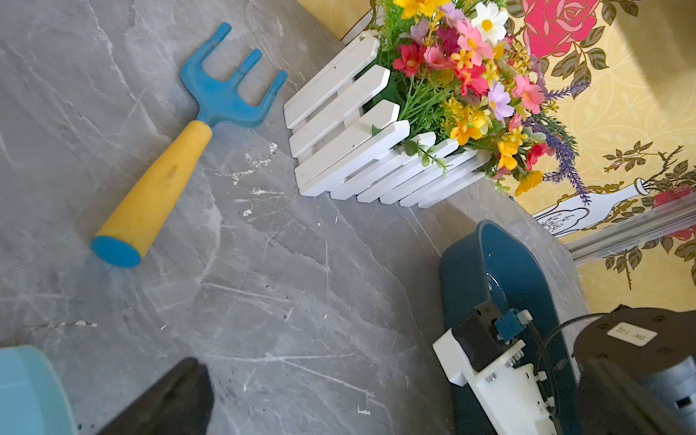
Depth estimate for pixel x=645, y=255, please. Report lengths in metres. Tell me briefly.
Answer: Approximately 0.800 meters.
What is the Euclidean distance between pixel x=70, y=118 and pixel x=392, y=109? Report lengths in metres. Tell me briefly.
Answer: Around 0.197 meters, point to point.
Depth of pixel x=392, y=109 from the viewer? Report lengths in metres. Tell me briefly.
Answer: 0.271 meters, roughly.
